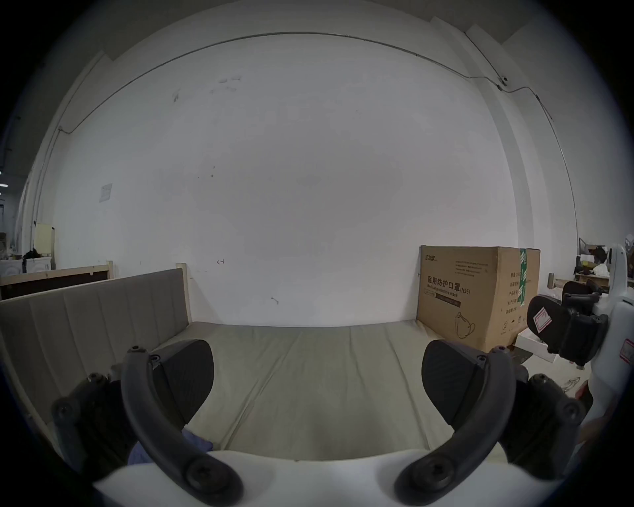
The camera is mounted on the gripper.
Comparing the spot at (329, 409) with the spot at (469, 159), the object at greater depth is the spot at (469, 159).
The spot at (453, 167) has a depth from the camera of 1094 millimeters.
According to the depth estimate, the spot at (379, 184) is 1090 millimeters from the camera.
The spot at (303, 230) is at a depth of 1082 millimeters.
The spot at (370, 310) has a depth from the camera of 1120 millimeters.
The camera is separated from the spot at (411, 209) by 1108 millimeters.
